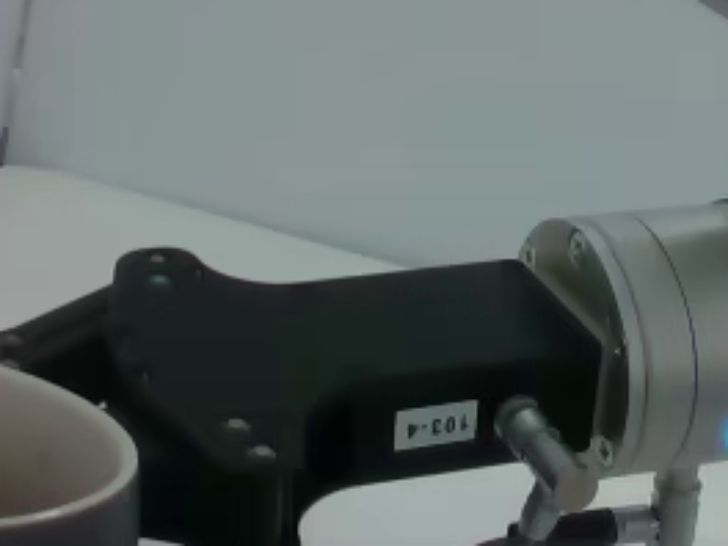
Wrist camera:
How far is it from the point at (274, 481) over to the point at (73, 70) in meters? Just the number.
0.656

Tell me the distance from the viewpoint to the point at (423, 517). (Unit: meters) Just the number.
0.529

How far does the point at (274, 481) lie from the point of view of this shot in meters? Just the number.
0.307

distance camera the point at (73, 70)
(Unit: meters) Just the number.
0.928

